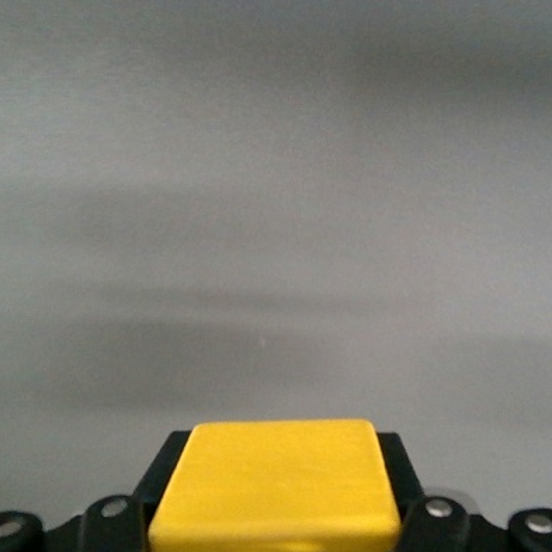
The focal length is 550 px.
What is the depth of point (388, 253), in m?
0.302
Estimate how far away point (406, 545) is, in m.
0.098
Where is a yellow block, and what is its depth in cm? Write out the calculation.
Pixel: (276, 517)
Opposite edges: (156, 514), (396, 514)
Apparent span = 396 - 156 = 240 px
True span ~ 4.8 cm
Distance = focal length * true span / apparent span = 550 * 4.8 / 240 = 11.0 cm
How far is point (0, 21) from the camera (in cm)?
27.3
